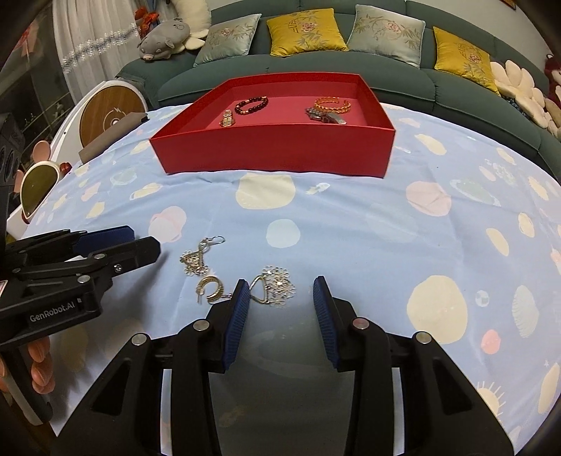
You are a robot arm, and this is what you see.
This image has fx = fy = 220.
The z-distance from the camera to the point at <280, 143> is 17 centimetres.
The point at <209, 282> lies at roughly 13 centimetres from the camera.
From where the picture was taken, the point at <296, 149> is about 17 centimetres away.
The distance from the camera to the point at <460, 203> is 15 centimetres.
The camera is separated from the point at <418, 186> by 17 centimetres.
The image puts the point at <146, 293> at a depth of 13 centimetres.
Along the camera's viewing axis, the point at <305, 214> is 16 centimetres out.
